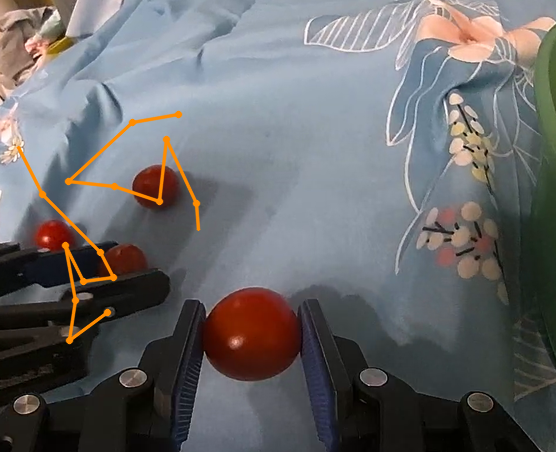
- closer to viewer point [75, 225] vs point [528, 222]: point [528, 222]
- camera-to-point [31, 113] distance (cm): 35.2
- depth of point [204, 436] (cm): 12.8
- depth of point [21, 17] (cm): 53.2
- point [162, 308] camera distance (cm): 17.4
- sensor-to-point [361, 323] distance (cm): 13.9
